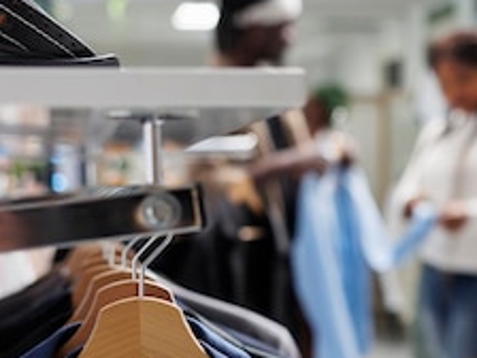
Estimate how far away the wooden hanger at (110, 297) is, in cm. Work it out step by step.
Edges: (59, 352), (172, 293)
True size ~ 12.4 cm
Apparent size = sqrt((172 - 59)**2 + (352 - 293)**2) = 127 px
Focal length ~ 1200 px
Distance from the camera = focal length * true size / apparent size = 1200 * 12.4 / 127 = 117.2 cm
